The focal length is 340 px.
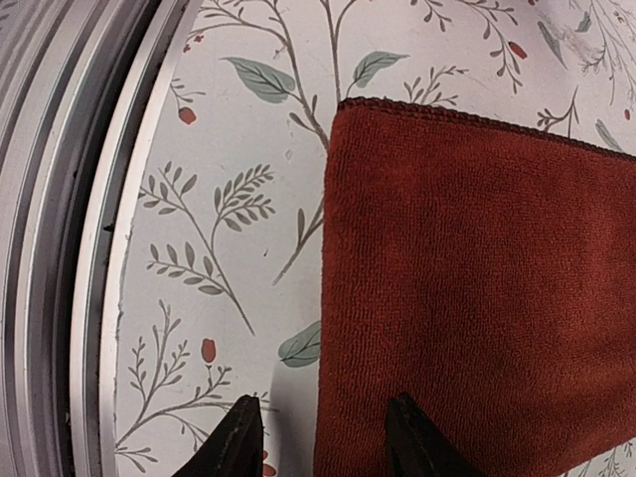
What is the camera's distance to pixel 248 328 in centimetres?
11.1

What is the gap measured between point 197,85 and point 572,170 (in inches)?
6.21

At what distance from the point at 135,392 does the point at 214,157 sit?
93 mm

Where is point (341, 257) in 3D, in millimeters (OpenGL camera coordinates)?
(7, -7, -103)

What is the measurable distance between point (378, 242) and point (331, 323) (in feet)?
0.09

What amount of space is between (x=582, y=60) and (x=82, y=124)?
26.3cm

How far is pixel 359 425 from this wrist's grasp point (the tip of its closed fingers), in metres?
0.01

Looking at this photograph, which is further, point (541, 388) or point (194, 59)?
point (194, 59)

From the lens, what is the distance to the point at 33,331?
108 millimetres

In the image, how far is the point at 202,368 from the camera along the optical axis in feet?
0.35

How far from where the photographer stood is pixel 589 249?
0.355ft

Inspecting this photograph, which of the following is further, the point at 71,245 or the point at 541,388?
the point at 71,245

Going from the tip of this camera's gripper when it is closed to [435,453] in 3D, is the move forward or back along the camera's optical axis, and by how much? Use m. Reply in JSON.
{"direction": "back", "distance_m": 0.034}

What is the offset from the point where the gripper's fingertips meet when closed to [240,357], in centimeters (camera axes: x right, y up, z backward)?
(-2.8, 1.1, -1.6)

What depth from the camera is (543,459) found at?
0.300ft

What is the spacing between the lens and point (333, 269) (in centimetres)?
10.4

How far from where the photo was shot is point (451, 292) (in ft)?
0.34

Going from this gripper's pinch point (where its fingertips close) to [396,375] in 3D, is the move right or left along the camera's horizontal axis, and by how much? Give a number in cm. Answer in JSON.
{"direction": "right", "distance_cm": 2.3}

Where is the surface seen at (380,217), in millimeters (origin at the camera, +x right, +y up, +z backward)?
(19, 6, -105)

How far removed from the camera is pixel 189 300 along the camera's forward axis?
11.1cm

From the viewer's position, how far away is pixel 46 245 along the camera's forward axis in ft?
0.38

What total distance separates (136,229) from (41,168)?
6.3cm

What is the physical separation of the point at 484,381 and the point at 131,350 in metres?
0.13

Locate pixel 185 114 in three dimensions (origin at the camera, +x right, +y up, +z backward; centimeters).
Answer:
(-5.2, 4.7, -11.8)
